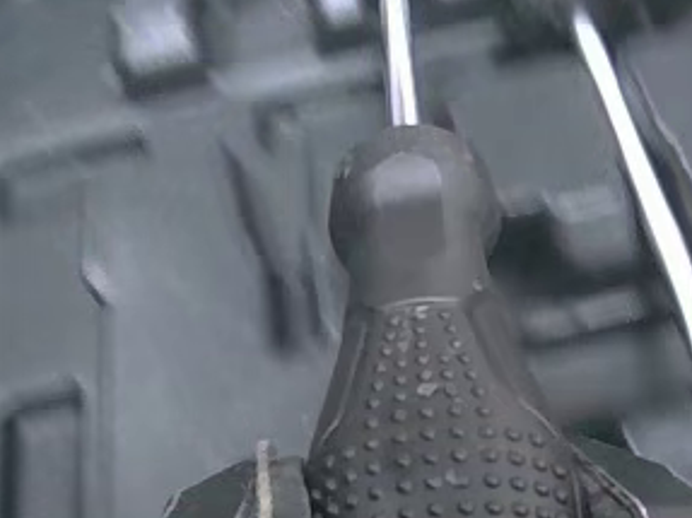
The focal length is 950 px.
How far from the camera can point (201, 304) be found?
13.9 centimetres

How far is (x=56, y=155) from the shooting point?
0.167 m

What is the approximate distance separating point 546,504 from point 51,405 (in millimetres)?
85

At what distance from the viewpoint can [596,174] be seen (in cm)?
14.0

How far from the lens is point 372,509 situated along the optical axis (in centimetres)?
7.8

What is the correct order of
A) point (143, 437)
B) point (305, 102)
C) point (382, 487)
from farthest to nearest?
1. point (305, 102)
2. point (143, 437)
3. point (382, 487)

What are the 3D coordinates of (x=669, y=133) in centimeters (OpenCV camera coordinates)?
(4.8, -1.8, 14.1)

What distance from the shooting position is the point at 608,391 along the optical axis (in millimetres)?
122

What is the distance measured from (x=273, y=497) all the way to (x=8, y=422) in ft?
0.240

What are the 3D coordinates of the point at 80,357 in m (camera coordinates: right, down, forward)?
(-0.040, 0.015, 0.142)

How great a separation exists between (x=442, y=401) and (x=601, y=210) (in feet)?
0.205

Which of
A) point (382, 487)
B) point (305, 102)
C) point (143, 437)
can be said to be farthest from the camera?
point (305, 102)

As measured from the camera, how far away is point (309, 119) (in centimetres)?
15.9

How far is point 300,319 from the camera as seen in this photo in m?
0.135

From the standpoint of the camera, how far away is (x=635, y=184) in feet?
0.451

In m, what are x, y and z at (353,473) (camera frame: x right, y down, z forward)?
(0.001, 0.019, 0.081)

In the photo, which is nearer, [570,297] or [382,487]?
[382,487]

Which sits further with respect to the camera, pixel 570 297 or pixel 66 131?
pixel 66 131

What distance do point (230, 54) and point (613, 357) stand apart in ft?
0.291

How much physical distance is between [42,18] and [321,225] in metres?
0.082

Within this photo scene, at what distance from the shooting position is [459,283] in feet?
0.313

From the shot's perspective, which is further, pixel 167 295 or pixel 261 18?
pixel 261 18

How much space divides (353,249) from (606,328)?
0.147 feet
